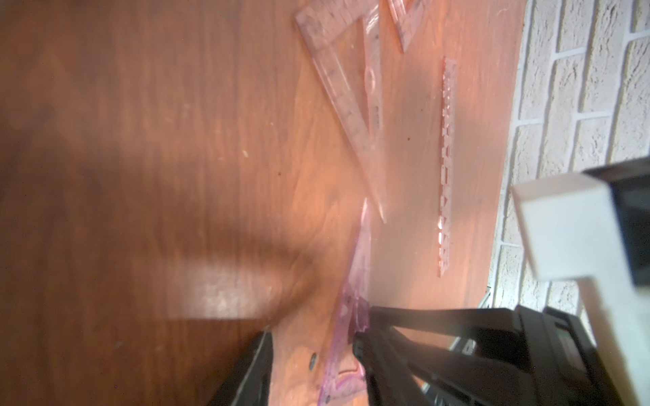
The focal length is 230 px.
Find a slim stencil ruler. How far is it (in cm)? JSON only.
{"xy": [447, 165], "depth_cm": 23.0}
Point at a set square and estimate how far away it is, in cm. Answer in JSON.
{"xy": [355, 280], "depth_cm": 13.9}
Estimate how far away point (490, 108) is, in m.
0.334
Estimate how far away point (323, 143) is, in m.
0.108
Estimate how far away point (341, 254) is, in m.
0.127
